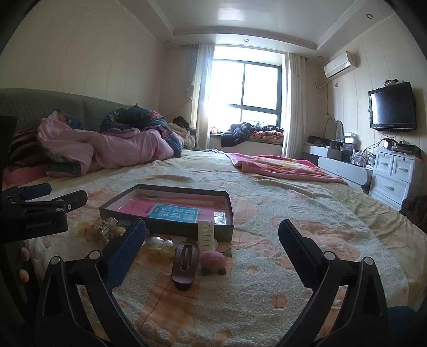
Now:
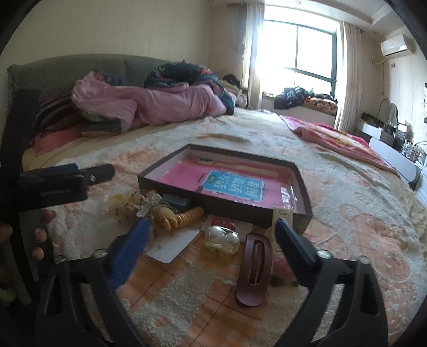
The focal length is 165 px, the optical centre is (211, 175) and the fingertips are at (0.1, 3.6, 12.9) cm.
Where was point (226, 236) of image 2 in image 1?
[164, 243]
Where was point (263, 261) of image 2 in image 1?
[190, 257]
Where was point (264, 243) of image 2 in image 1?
[192, 246]
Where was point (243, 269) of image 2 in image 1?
[175, 261]
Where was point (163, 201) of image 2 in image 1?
[119, 224]
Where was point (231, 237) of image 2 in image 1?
[167, 243]
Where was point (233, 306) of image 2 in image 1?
[174, 290]
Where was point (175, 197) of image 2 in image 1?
[128, 221]
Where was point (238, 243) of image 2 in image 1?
[173, 247]
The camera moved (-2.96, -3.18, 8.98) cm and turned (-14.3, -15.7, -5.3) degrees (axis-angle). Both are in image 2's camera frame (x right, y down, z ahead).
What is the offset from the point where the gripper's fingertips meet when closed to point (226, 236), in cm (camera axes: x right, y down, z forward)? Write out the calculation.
In image 1: (164, 243)
Lens distortion: too large to triangulate
Depth ≈ 18.1 cm
Right of the camera ≈ 1.8 cm
Down from the camera ≈ 7.1 cm
Offset = (right, down, depth) - fingertips = (1.8, 7.1, 18.1) - (0.1, 3.6, 12.9) = (1.7, 3.5, 5.2) cm
Would closing now pinch that exact spot? no
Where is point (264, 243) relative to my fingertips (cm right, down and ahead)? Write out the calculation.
In image 1: (192, 246)
Lens distortion: large, but it mostly cancels out here
Corrected for the turn = (192, 246) rotated by (14.3, 15.7, 5.3) degrees = (233, 201)
Disparity in y = 201 - 243 = -42 px
Pixels from centre = 201 - 175 = 26 px
Depth = (focal length · move down - pixels from centre · move ahead) / disparity = (165 · (-3.18) - 26 · 8.98) / (-42) = (-524.7 - 233.48) / (-42) = -758.18 / (-42) = 18.1 cm
Right of the camera ≈ 6.4 cm
Down from the camera ≈ 8.3 cm
Offset = (right, down, depth) - fingertips = (6.4, 8.3, 18.1) - (0.1, 3.6, 12.9) = (6.3, 4.7, 5.2) cm
Would closing now pinch that exact spot? no
